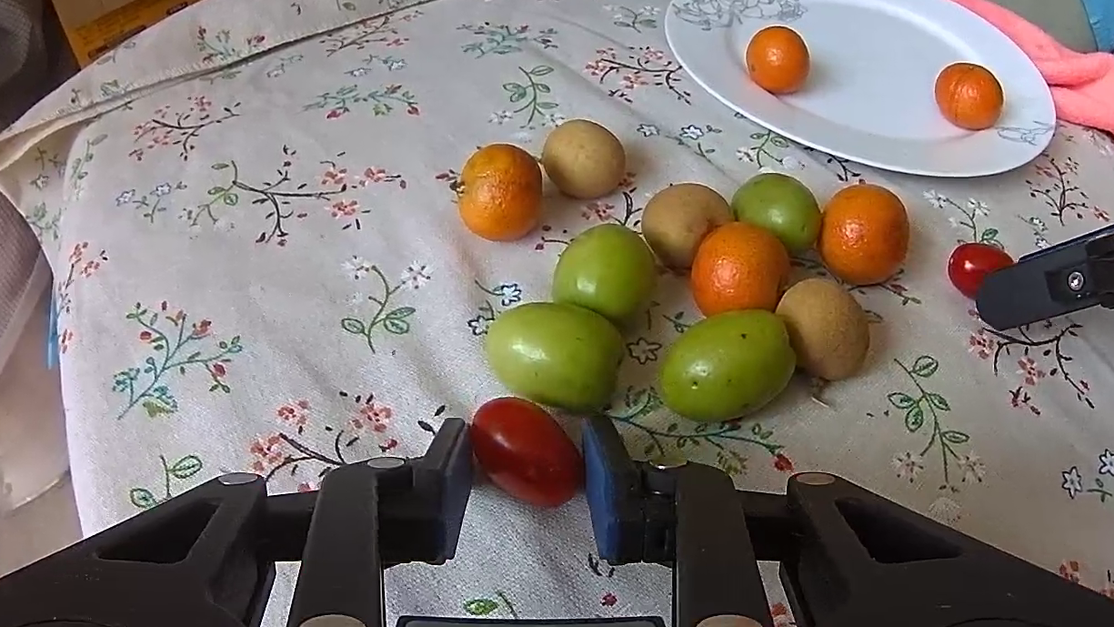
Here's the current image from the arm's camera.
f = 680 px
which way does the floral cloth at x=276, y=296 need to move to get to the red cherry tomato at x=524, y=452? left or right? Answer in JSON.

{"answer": "right"}

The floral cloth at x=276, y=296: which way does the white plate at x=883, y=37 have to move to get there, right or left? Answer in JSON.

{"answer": "left"}

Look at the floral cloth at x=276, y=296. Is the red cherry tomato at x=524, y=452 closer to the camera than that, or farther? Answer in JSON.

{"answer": "closer"}

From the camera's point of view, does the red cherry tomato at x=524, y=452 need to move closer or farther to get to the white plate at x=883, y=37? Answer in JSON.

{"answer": "farther"}

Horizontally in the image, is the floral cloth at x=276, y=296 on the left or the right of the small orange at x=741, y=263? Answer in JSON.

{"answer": "left"}

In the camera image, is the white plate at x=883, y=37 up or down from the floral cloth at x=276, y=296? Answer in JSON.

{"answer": "up"}

